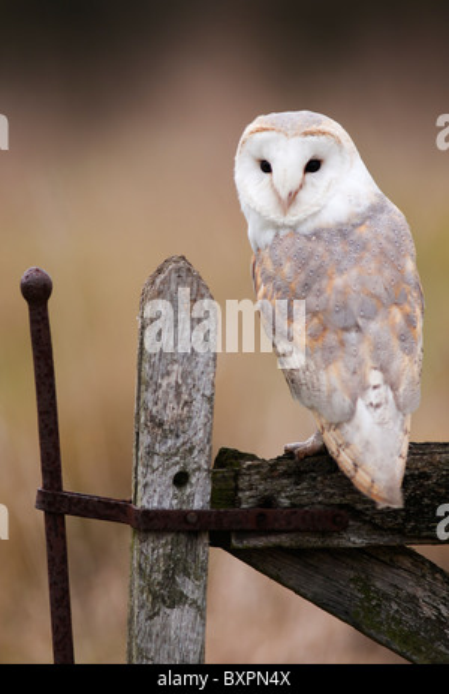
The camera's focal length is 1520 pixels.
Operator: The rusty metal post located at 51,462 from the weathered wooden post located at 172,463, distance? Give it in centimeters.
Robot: 10.6 cm
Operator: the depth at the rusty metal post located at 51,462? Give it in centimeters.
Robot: 122.9 cm
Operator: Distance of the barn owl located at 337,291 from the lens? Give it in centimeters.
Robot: 125.1 cm
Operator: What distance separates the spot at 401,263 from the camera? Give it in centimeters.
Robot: 128.4 cm
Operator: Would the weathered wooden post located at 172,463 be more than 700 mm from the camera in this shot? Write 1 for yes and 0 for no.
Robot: 1
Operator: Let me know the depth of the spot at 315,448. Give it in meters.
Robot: 1.265 m
